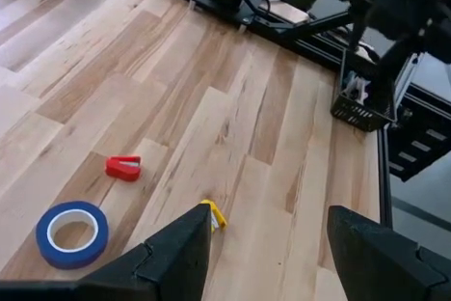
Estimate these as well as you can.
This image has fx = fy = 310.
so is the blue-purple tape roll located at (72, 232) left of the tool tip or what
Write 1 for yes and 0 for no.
1
